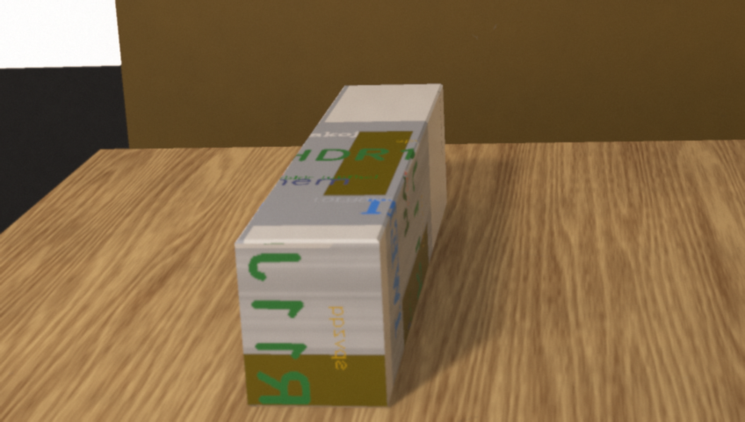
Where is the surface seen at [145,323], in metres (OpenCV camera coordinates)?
(-0.070, 0.035, 0.451)

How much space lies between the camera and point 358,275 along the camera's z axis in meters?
0.372

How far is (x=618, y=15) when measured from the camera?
2.281 ft

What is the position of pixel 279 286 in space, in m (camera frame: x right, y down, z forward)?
(-0.024, 0.019, 0.375)

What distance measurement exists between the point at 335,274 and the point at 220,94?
374mm

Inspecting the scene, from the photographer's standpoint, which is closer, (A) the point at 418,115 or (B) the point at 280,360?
(B) the point at 280,360

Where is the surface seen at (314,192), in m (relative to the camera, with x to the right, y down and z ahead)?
(-0.016, -0.005, 0.412)

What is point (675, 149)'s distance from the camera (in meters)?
0.614

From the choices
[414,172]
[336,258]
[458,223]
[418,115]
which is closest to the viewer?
[336,258]

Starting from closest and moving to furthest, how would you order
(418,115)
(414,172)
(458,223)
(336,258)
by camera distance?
(336,258)
(414,172)
(418,115)
(458,223)

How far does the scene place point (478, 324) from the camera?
436mm

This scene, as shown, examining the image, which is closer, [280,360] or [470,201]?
[280,360]

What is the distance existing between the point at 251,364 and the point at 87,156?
344.7cm

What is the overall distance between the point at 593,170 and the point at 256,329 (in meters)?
0.246

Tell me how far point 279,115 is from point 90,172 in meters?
0.134

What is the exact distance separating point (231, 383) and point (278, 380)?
0.080 feet

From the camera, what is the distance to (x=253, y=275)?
0.375m

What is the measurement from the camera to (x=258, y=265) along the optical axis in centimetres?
37.4

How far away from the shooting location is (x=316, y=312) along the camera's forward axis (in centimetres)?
37.6

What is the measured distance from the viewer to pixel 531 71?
2.325 feet

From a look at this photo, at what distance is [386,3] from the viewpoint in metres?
0.708

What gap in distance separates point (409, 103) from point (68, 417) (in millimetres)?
183
